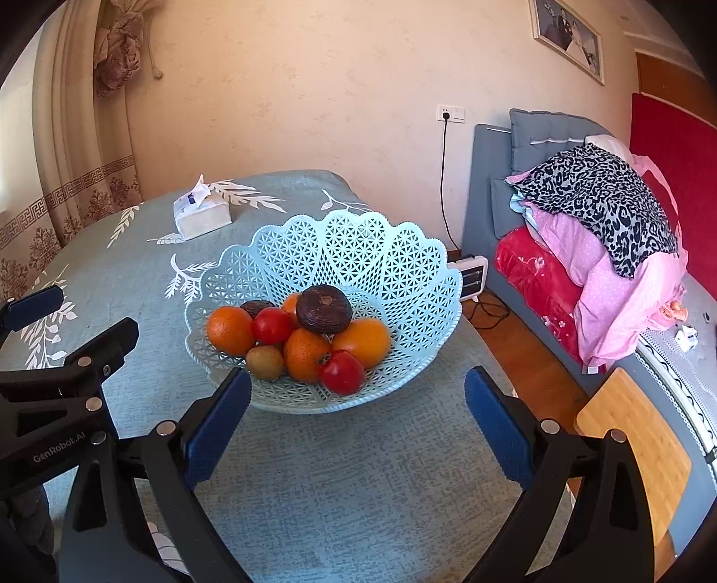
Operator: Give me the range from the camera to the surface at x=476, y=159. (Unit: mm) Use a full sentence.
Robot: The camera sees the surface at x=476, y=159 at a depth of 1271 millimeters.
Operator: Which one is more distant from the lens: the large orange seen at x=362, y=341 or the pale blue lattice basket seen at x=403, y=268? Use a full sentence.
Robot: Comparing the large orange seen at x=362, y=341 with the pale blue lattice basket seen at x=403, y=268, the object at greater depth is the pale blue lattice basket.
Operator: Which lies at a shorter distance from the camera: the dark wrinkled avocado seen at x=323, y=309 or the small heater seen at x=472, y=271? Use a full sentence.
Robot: Out of the dark wrinkled avocado seen at x=323, y=309 and the small heater seen at x=472, y=271, closest to the camera is the dark wrinkled avocado.
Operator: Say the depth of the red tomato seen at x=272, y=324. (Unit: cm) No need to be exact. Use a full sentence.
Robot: Relative to the camera, the red tomato seen at x=272, y=324 sits at a depth of 18 centimeters.
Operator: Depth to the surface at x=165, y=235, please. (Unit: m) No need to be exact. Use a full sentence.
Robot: Along the camera's viewing axis, the surface at x=165, y=235 is 0.41 meters out.
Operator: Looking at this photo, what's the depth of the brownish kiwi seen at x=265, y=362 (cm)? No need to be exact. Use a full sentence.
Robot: The estimated depth of the brownish kiwi seen at x=265, y=362 from the camera is 17 centimeters.
